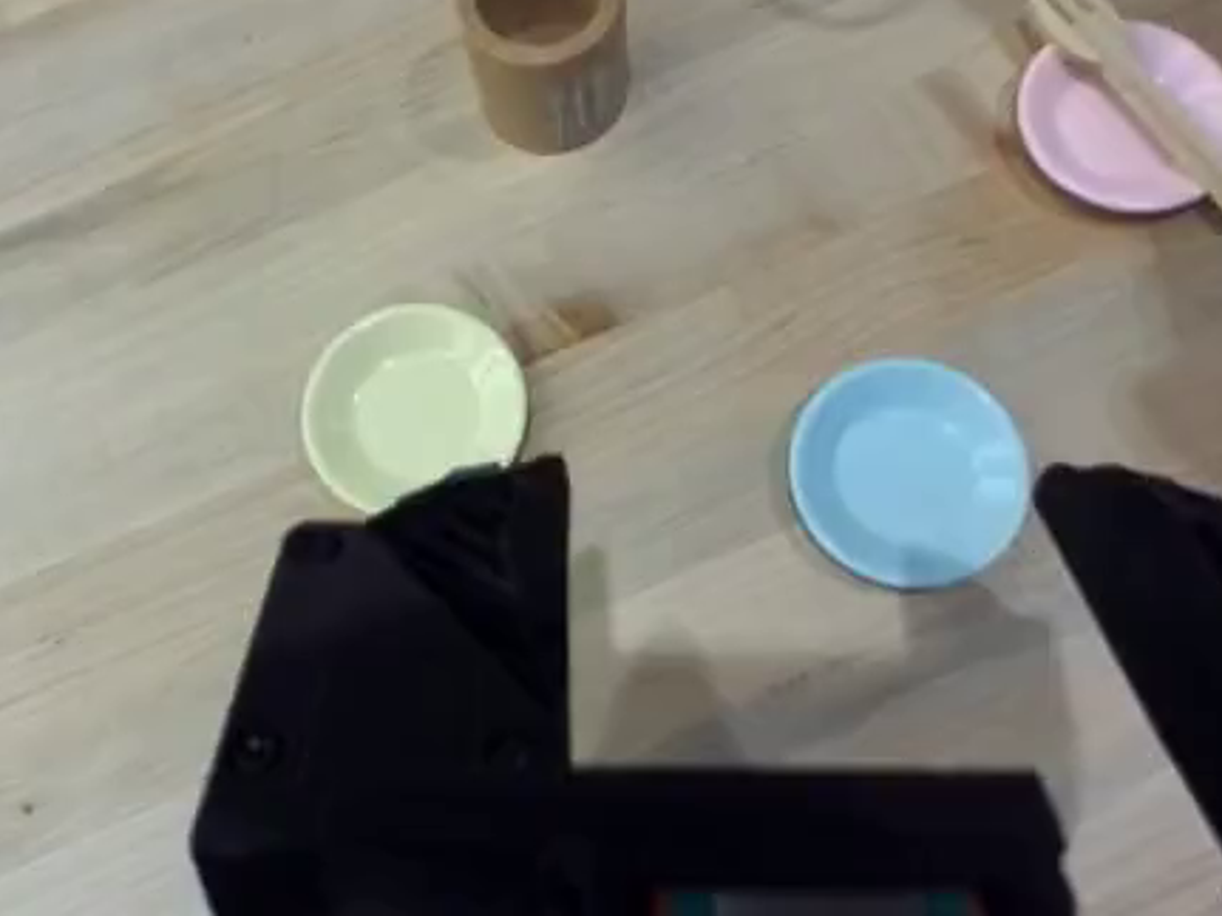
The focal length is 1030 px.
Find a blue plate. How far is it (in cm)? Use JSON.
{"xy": [908, 472], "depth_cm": 35.2}
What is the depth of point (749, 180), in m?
0.392
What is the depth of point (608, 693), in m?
0.342
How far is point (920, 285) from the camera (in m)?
0.376
